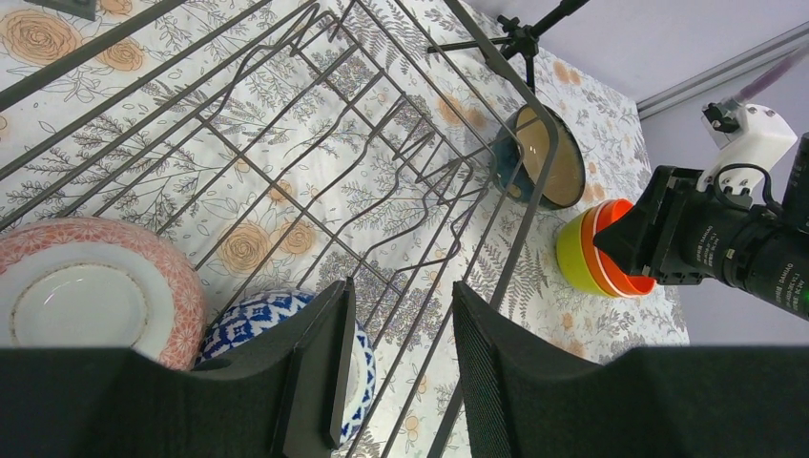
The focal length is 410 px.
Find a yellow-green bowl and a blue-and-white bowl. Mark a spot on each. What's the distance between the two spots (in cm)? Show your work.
Yellow-green bowl: pixel (571, 260), depth: about 49.0 cm
Blue-and-white bowl: pixel (268, 307), depth: about 24.5 cm
Difference across the image: about 28.1 cm
Depth difference = 49.0 - 24.5 = 24.5 cm
Distance = sqrt(difference across the image^2 + depth difference^2) = sqrt(28.1^2 + 24.5^2) = 37.3 cm
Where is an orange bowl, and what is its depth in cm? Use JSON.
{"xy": [635, 285], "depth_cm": 45.9}
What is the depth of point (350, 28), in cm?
41.8
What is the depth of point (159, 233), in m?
0.269
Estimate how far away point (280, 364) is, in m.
0.071
